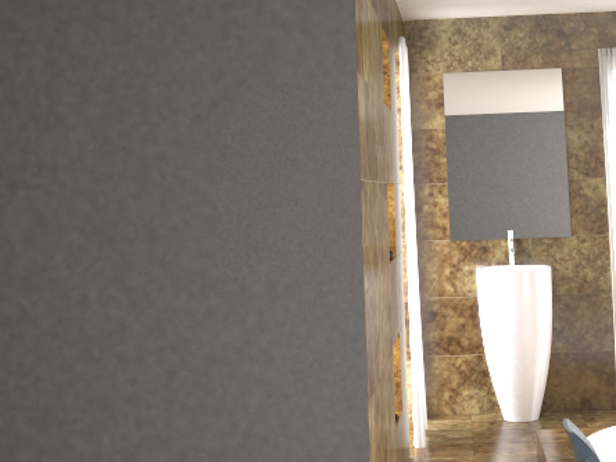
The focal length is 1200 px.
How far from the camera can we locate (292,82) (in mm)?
3996

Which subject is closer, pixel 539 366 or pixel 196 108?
pixel 196 108

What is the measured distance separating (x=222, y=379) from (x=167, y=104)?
2.99 ft

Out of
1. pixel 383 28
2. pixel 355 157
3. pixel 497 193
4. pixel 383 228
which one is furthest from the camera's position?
pixel 497 193

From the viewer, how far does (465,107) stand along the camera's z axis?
770cm

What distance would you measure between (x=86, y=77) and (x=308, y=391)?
50.1 inches

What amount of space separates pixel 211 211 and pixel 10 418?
0.92m

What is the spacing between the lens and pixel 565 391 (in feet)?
25.2

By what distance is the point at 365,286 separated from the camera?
13.2ft

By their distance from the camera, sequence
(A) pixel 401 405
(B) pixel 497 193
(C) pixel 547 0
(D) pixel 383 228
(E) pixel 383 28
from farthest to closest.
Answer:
(B) pixel 497 193
(C) pixel 547 0
(A) pixel 401 405
(E) pixel 383 28
(D) pixel 383 228

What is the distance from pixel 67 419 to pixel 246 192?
925mm

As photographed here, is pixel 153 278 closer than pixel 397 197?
Yes

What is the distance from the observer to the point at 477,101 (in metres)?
7.69

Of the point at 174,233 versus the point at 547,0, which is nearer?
the point at 174,233

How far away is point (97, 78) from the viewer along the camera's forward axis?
408cm

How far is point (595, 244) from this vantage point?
7637 mm

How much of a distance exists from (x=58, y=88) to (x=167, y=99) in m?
0.37

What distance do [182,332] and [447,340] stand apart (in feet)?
12.9

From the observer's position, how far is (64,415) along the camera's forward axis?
4.13 m

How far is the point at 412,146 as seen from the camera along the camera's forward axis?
7.76 meters

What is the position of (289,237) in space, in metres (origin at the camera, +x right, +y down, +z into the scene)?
(-0.06, 0.02, 4.02)

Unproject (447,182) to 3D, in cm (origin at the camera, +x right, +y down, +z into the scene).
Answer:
(90, -31, 774)

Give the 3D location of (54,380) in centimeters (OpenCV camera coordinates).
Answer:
(-82, 47, 412)
